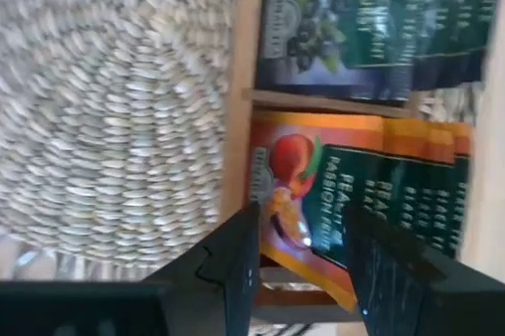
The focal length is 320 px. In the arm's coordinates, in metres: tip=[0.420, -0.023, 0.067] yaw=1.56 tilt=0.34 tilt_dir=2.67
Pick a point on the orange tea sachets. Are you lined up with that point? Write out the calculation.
Orange tea sachets: pixel (354, 207)
Where the gripper would land: (296, 219)
Offset right in the picture ≈ 0.014 m
Offset up in the picture ≈ 0.007 m
Picture right, in the arm's axes = (cos(yaw), sin(yaw)) = (cos(1.56), sin(1.56)) = (0.011, 1.000)
Picture up, in the arm's axes = (-sin(yaw), cos(yaw)) = (-1.000, 0.011)
Move = offset right · picture right + offset up · picture up = 0.014 · (0.011, 1.000) + 0.007 · (-1.000, 0.011) = (-0.007, 0.014) m
Goal = tip + move = (0.420, -0.023) + (-0.007, 0.014) = (0.413, -0.009) m
Distance to move = √((-0.007)² + 0.014²) = 0.016 m
Lined up (within 0.02 m)? 0.016 < 0.02, so yes
